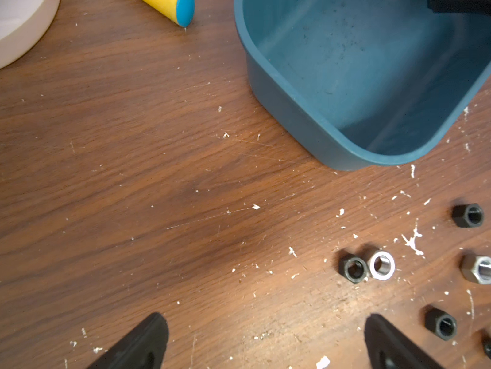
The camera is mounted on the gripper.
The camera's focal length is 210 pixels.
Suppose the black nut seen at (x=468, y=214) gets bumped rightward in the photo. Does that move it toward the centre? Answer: No.
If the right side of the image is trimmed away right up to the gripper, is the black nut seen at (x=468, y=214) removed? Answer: Yes.
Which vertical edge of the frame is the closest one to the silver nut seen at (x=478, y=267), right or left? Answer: Right.
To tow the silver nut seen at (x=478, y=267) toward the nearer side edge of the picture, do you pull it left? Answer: No.
